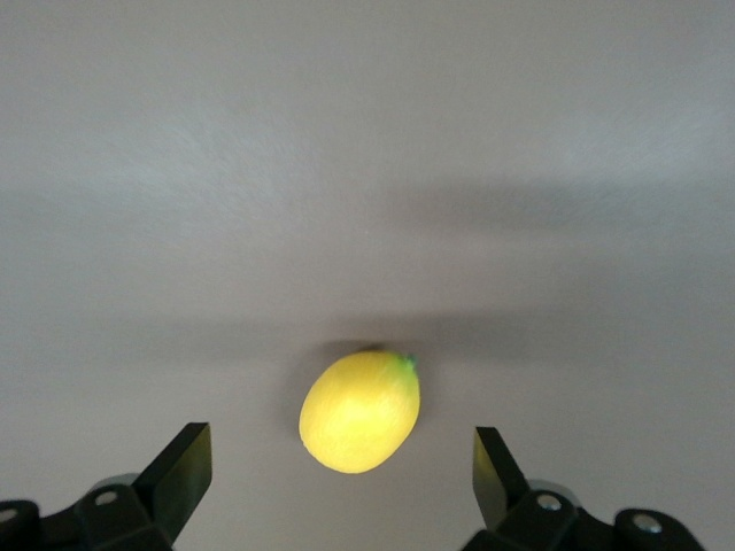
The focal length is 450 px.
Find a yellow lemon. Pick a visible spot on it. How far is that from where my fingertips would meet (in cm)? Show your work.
Where the fingertips would meet: at (343, 448), depth ≈ 16.4 cm
Yellow lemon: at (361, 408), depth ≈ 23.2 cm
Ahead = object depth − fingertip depth = 23.2 − 16.4 = 6.8 cm
Right of the fingertips ≈ 0.5 cm
Down from the fingertips ≈ 0.4 cm
Distance = √(ahead² + right² + down²) = √(6.8² + 0.5² + 0.4²) = 6.8 cm
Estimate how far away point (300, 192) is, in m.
0.25
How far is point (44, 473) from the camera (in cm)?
28.5
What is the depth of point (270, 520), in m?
0.29
